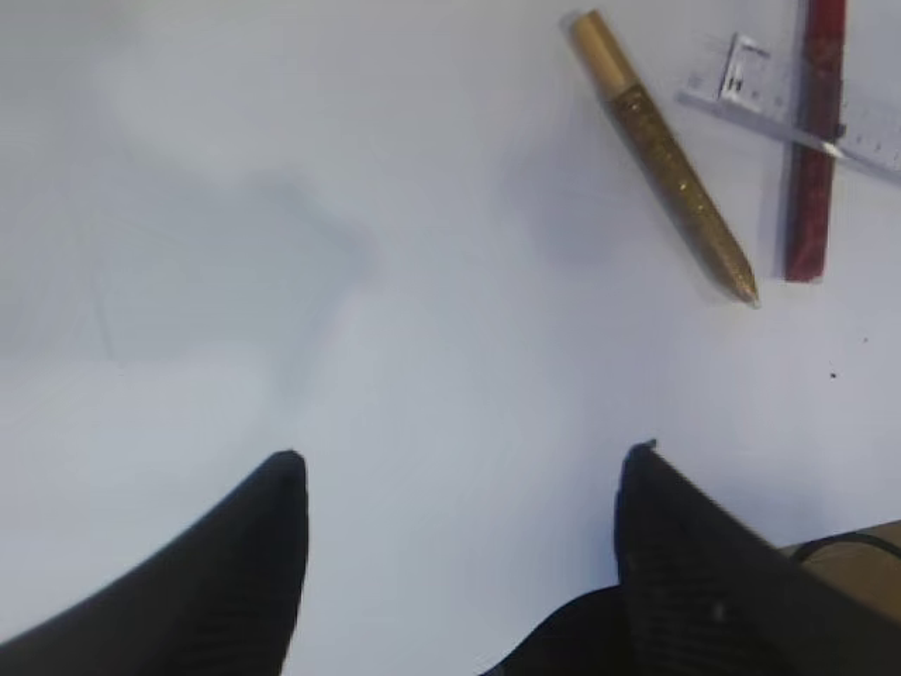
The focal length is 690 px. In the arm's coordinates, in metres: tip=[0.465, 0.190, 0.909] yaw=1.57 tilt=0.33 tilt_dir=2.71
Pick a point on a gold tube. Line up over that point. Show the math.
Gold tube: at (642, 123)
Spot straight below the gripper: (405, 370)
Offset right in the image ≈ 0.089 m
Offset up in the image ≈ 0.094 m
Image right, in the arm's axes = (cos(yaw), sin(yaw)) = (cos(1.57), sin(1.57)) = (0.001, 1.000)
Image up, in the arm's axes = (-sin(yaw), cos(yaw)) = (-1.000, 0.001)
Move = offset right * image right + offset up * image up = 0.089 * (0.001, 1.000) + 0.094 * (-1.000, 0.001) = (-0.094, 0.089) m
New position = tip + move = (0.465, 0.190) + (-0.094, 0.089) = (0.371, 0.279) m
Length of the move = sqrt((-0.094)^2 + 0.089^2) = 0.129 m
Lined up before the move (within 0.02 m)? 0.129 >= 0.02, so no
